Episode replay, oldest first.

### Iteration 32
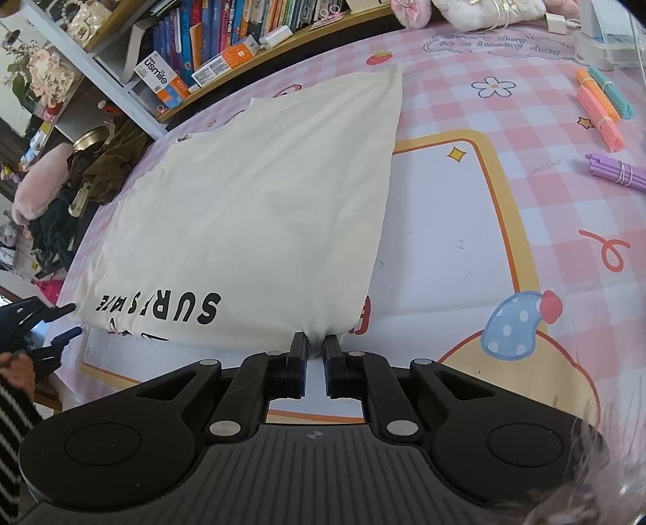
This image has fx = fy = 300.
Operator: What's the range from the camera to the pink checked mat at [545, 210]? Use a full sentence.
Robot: The depth at the pink checked mat at [545, 210] is 0.141 meters.
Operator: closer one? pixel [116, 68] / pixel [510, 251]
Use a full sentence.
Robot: In this photo, of pixel [116, 68] and pixel [510, 251], the one closer to the camera is pixel [510, 251].

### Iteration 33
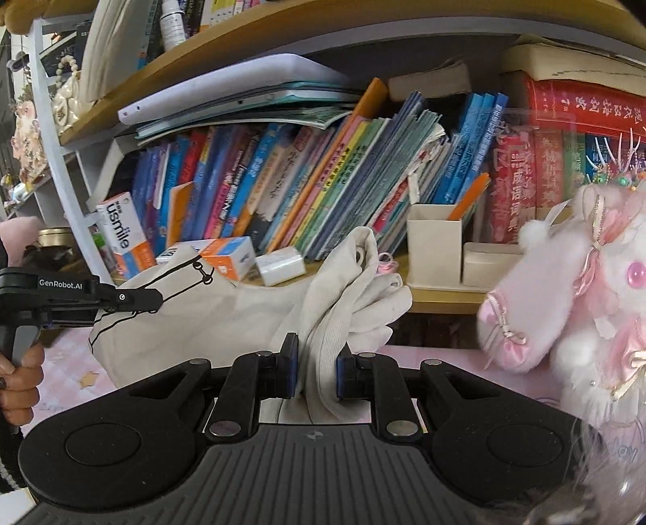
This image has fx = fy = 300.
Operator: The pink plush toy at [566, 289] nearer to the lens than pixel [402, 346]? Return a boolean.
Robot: True
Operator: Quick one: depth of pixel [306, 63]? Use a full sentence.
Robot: Relative to the camera, pixel [306, 63] sits at a depth of 0.206 meters.
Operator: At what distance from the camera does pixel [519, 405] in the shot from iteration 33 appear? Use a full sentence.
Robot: Pixel [519, 405] in the shot from iteration 33 sits 0.055 meters from the camera.
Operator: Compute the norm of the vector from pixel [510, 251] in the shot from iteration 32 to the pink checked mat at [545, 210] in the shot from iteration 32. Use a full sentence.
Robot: In the real scene, pixel [510, 251] in the shot from iteration 32 and the pink checked mat at [545, 210] in the shot from iteration 32 are separated by 0.040 meters, point to point.
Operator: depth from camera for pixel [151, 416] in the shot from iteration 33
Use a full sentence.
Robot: The camera sees pixel [151, 416] in the shot from iteration 33 at a depth of 0.055 meters.
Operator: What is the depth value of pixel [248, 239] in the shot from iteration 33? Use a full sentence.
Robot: The range from the camera to pixel [248, 239] in the shot from iteration 33 is 0.397 meters.
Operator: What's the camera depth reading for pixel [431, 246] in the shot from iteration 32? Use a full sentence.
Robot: The range from the camera to pixel [431, 246] in the shot from iteration 32 is 0.171 meters.
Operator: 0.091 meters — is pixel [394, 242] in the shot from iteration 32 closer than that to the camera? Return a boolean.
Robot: False
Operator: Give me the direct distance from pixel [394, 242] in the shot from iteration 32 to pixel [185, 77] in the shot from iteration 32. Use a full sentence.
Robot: Going straight from pixel [394, 242] in the shot from iteration 32 to pixel [185, 77] in the shot from iteration 32 covers 0.675 meters.
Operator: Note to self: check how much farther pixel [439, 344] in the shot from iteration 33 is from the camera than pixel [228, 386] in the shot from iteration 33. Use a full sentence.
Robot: The range offset of pixel [439, 344] in the shot from iteration 33 beyond pixel [228, 386] in the shot from iteration 33 is 0.196 meters.
